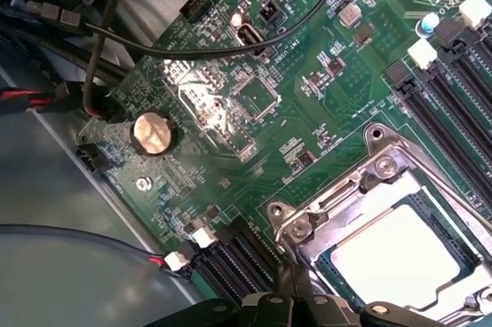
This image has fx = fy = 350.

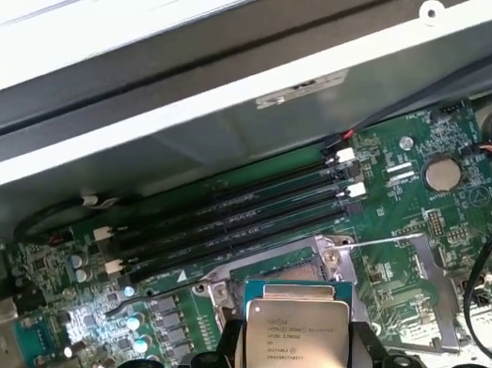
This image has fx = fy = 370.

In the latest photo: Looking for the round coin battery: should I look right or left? right
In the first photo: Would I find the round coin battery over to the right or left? left
